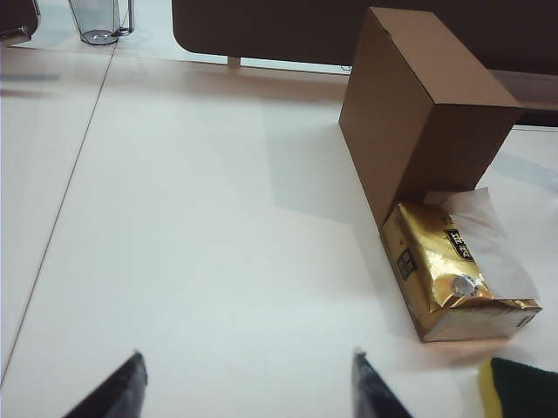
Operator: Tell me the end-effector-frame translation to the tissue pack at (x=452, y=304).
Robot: right by 15.2 cm, down by 16.1 cm, forward by 20.1 cm
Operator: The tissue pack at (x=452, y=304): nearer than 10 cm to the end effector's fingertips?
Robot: no
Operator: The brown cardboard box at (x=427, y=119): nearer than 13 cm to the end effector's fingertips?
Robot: no
